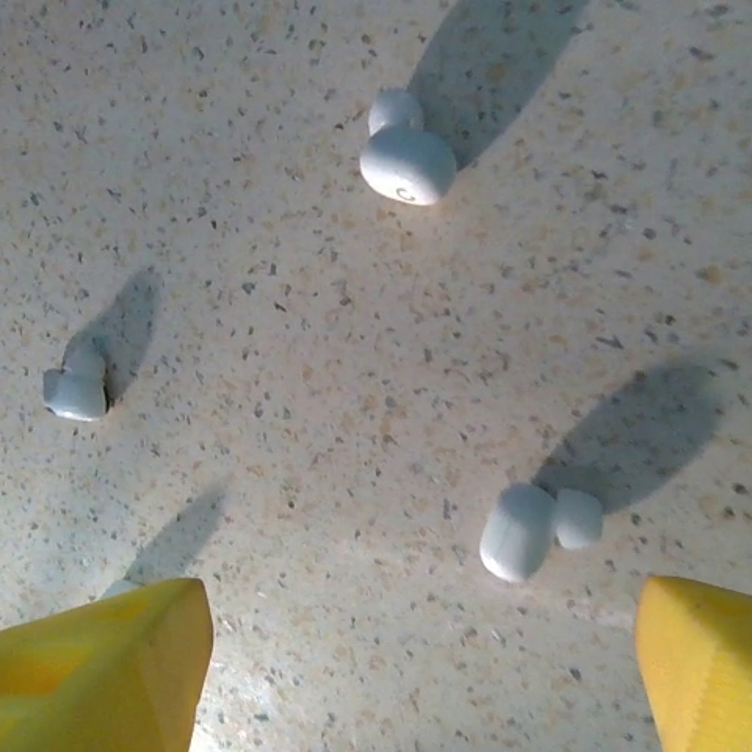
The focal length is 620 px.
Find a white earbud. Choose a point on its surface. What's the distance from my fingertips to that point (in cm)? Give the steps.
Where the fingertips would meet: pixel (421, 610), depth ~ 9.3 cm
White earbud: pixel (408, 163), depth ~ 12.7 cm
Forward = object depth - fingertip depth = 12.7 - 9.3 = 3.4 cm
Right of the fingertips ~ -0.2 cm
Down from the fingertips ~ -8.0 cm
Total distance = sqrt(forward**2 + right**2 + down**2) = sqrt(3.4**2 + (-0.2)**2 + (-8.0)**2) = 8.7 cm
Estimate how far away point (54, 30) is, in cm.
19.1
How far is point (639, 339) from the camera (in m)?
0.12
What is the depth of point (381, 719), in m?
0.17
